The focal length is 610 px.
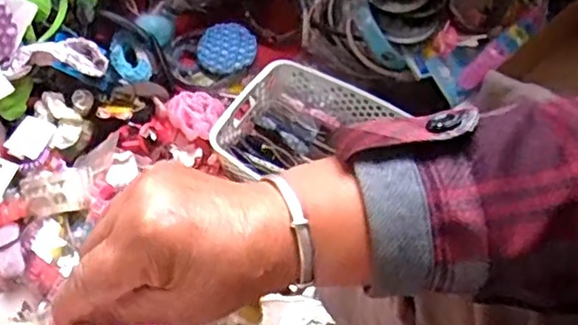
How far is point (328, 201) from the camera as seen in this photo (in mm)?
294

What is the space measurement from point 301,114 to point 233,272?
0.68 metres

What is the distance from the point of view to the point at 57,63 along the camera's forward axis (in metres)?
0.82

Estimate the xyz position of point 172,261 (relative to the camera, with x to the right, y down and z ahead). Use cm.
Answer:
(-5.0, 4.2, 25.6)

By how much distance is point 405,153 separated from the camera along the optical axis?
12.17 inches

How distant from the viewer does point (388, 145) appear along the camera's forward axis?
30.1 centimetres

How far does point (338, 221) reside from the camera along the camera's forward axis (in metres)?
0.29

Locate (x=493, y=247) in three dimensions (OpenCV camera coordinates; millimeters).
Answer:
(94, 40, 298)

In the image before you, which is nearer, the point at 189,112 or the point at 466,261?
the point at 466,261

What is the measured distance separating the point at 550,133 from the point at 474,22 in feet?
2.21

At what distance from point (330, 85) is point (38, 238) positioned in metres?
0.46

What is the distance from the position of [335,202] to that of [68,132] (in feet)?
2.10

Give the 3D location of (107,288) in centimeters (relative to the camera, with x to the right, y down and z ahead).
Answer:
(-8.0, 5.5, 26.0)

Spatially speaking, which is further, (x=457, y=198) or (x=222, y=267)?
(x=457, y=198)

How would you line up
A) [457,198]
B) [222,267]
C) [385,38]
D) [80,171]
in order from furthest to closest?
[385,38] > [80,171] > [457,198] > [222,267]

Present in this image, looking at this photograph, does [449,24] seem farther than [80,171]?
Yes

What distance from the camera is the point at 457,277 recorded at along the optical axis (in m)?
0.30

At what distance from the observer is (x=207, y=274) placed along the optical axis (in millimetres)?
261

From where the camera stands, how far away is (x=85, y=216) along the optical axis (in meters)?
0.78

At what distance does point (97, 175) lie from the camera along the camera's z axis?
0.79 metres

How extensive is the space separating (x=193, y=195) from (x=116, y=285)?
0.174ft

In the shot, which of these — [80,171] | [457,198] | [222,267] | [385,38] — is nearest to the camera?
[222,267]

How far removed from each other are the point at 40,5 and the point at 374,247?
709mm
